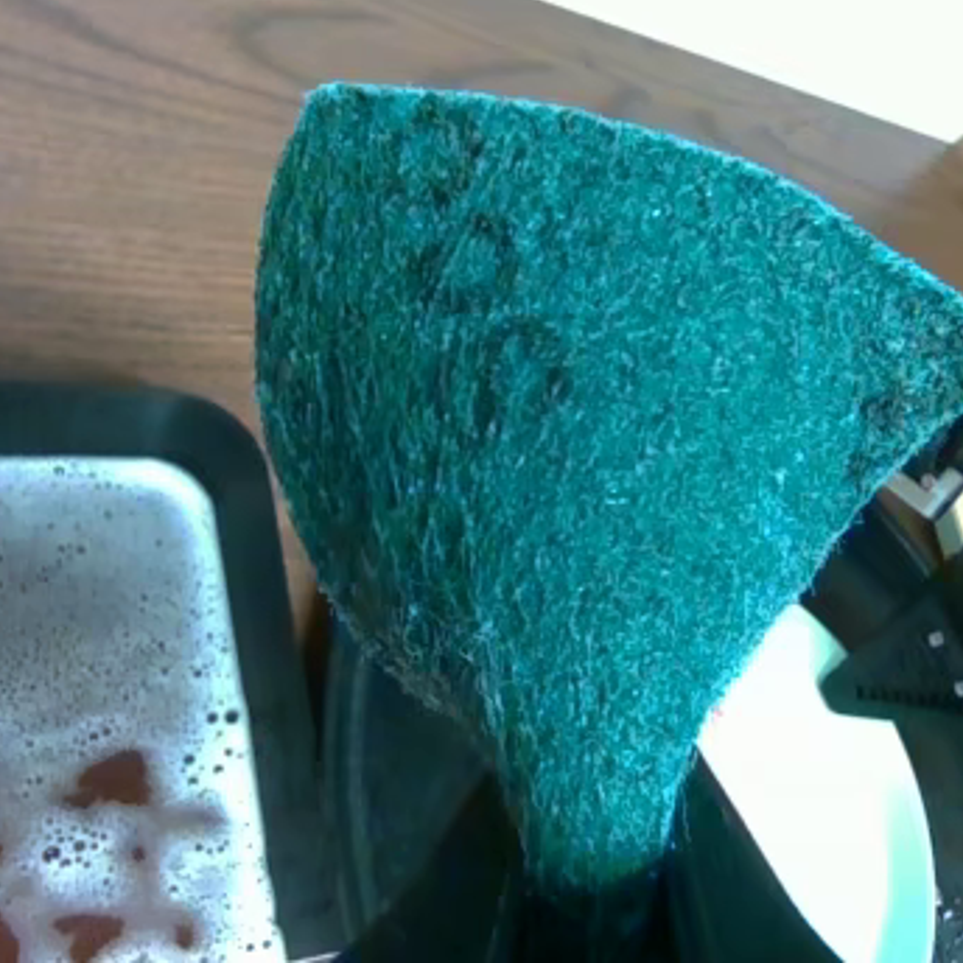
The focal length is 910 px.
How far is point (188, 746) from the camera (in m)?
0.24
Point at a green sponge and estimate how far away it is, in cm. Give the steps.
Pixel: (614, 365)
Edges: (262, 237), (778, 612)
Apparent size = sqrt((778 - 262)^2 + (612 - 237)^2) = 638 px
Actual size ≈ 6.1 cm
Depth = focal length * actual size / apparent size = 910 * 6.1 / 638 = 8.7 cm
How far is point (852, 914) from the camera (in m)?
0.35
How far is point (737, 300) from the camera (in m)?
0.08
